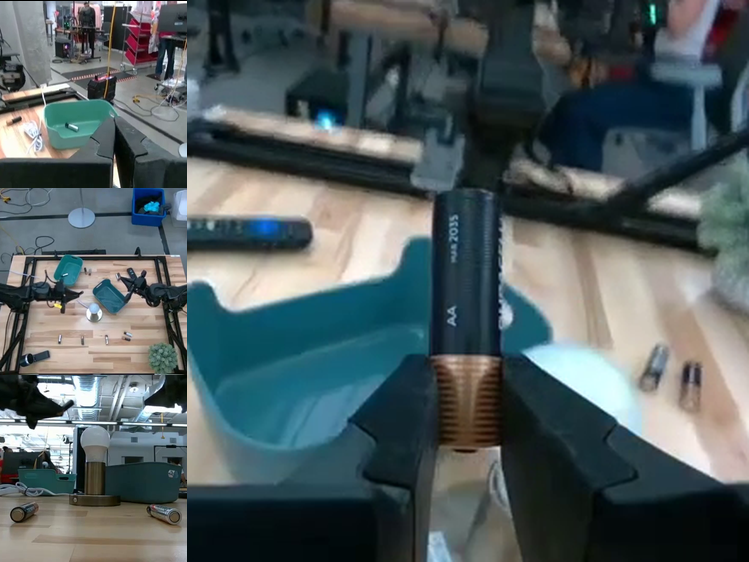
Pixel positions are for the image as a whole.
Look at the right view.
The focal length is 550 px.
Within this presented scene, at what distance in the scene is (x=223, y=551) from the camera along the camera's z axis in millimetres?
34

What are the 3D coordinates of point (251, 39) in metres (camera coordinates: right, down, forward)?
(-1.530, -1.697, 3.751)

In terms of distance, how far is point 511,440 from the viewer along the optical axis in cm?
8.9

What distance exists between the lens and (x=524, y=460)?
0.269ft

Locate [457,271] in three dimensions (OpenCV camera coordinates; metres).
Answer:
(-0.002, -0.002, 0.102)

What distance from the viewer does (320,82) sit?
84.37 inches

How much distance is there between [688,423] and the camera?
1.367 feet

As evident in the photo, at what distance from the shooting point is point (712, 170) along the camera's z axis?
0.602m

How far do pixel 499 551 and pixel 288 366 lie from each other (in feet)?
0.656

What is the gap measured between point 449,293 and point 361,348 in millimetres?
318

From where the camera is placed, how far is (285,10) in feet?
12.348

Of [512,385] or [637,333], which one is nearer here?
[512,385]

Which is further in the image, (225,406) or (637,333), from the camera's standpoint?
(637,333)

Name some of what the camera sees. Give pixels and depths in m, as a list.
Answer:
- AA battery [463,314]: 0.099 m

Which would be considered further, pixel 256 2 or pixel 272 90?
pixel 256 2

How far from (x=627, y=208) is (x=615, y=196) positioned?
0.019m

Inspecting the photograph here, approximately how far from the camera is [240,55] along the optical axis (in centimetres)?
358.3

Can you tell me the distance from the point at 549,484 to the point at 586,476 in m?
0.012
